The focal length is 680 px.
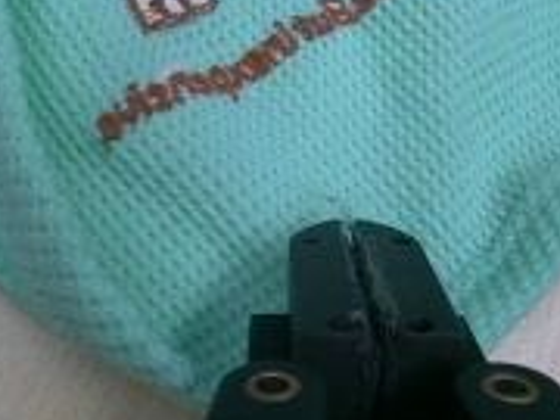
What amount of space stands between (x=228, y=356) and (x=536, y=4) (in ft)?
0.322

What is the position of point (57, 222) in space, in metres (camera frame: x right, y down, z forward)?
(-0.035, 0.002, 0.108)

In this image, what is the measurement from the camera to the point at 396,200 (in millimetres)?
113

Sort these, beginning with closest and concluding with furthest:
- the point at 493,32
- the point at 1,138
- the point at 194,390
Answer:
the point at 194,390
the point at 1,138
the point at 493,32

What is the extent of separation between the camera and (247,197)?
0.100 meters

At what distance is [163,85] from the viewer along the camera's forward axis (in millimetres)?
119

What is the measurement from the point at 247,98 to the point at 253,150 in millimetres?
11

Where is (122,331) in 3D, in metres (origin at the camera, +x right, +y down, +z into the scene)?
(-0.023, 0.018, 0.100)

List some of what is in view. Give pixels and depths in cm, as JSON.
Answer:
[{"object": "garment", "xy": [331, 63], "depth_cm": 12.7}]

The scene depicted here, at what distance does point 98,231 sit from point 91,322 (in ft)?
0.051

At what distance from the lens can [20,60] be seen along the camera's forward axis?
118 mm

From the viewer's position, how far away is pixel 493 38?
5.25 inches

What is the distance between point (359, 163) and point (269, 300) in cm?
3.5

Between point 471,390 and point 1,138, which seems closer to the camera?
point 471,390

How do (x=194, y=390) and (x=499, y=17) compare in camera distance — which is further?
(x=499, y=17)

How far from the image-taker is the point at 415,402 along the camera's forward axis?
0.074 m

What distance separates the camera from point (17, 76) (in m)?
0.116

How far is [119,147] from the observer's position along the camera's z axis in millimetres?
115
